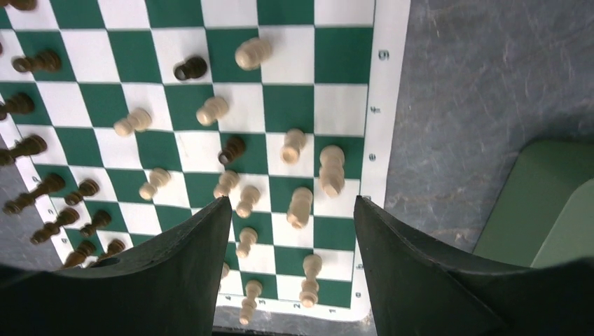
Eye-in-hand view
Cropping away the upper part of the picture bit by bit, which of the dark pawn at (x=68, y=216) or the pale pawn at (x=136, y=122) is the last to remain? the dark pawn
If a tool sits on the left side of the pale pawn at (x=136, y=122) in the camera's view and pushes it sideways, will the pale pawn at (x=136, y=122) move away from the gripper? no
